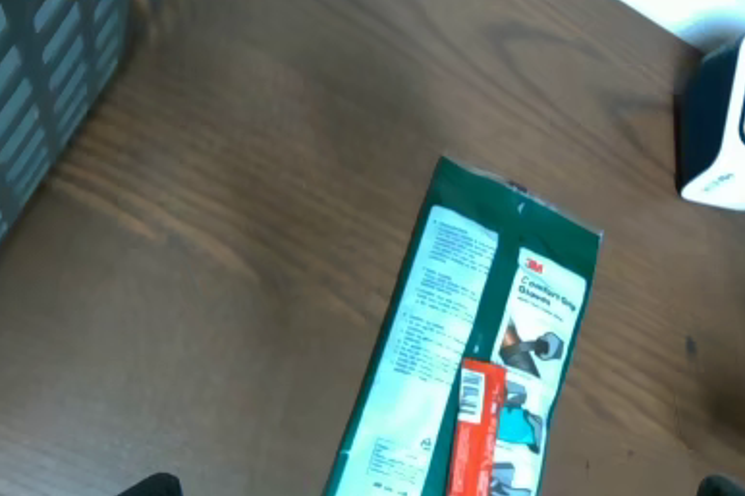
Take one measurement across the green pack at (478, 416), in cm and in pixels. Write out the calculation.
Physical size ≈ 13.0 cm
Endpoints: (364, 381), (547, 438)
Apparent size = √((547 - 364)² + (438 - 381)²) = 192 px
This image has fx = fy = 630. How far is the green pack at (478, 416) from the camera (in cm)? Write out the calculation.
Distance = focal length × physical size / apparent size = 630 × 13.0 / 192 = 42.7 cm
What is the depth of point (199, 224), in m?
0.376
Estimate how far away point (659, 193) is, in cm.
51.2
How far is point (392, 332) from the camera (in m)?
0.397
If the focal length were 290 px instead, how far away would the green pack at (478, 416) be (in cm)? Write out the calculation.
Distance = focal length × physical size / apparent size = 290 × 13.0 / 192 = 19.6 cm
